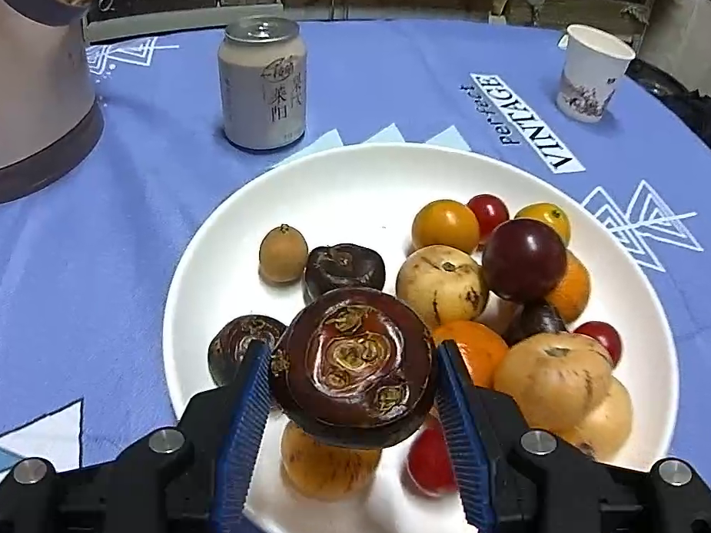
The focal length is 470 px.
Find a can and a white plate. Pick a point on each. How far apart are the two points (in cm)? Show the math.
Can: at (262, 84), depth ≈ 31.0 cm
White plate: at (353, 187), depth ≈ 29.5 cm
Difference in the image plane ≈ 9.6 cm
Depth difference = 31.0 - 29.5 = 1.5 cm
Distance = √(difference in the image plane² + depth difference²) = √(9.6² + 1.5²) = 9.7 cm
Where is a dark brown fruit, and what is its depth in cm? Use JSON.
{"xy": [354, 369], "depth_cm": 10.6}
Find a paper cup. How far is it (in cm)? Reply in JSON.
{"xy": [591, 84], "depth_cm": 40.4}
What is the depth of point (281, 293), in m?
0.25
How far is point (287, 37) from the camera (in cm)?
30.5
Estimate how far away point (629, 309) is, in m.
0.24
